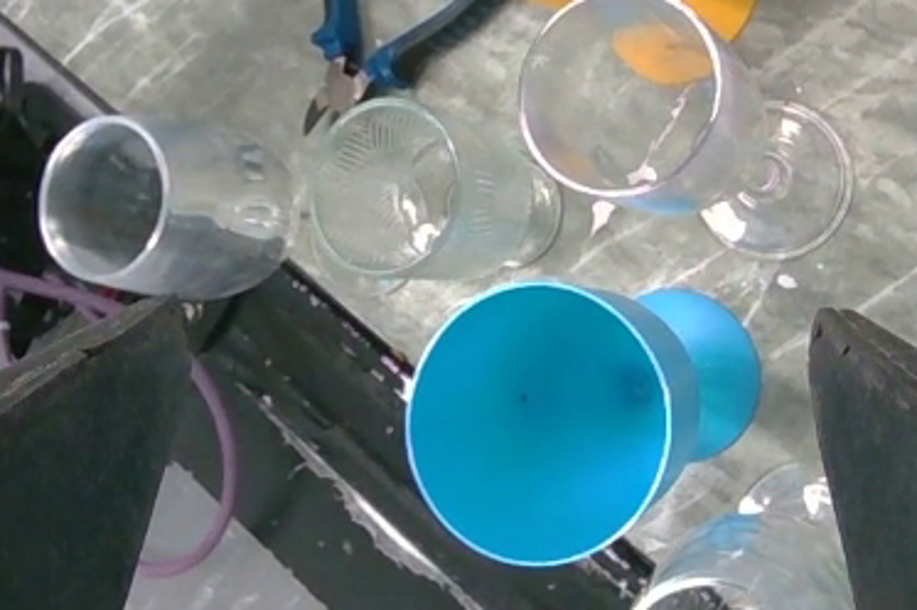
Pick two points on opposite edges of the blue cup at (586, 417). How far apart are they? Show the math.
Real size ≈ 8.4 cm
Endpoints: (485, 294), (654, 499)
Size in pixels = √((654 - 485)² + (499 - 294)²) = 266 px
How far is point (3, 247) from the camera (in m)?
0.48
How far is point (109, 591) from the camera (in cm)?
12.3
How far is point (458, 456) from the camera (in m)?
0.34
